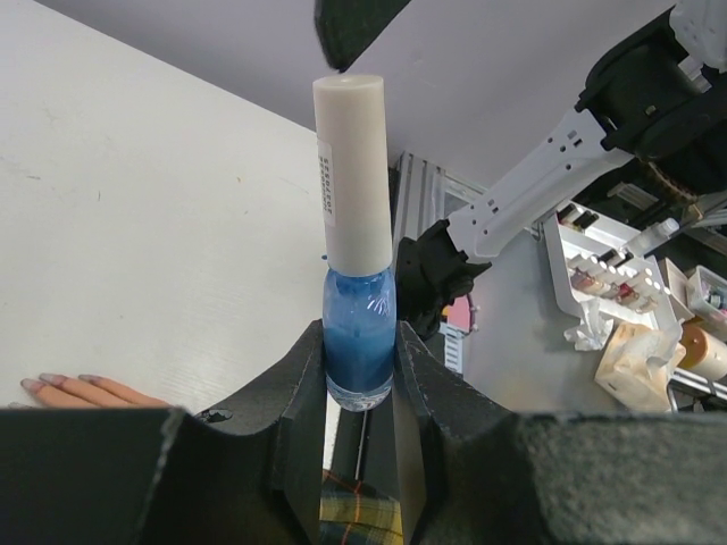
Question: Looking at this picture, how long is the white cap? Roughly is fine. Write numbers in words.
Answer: Five centimetres.

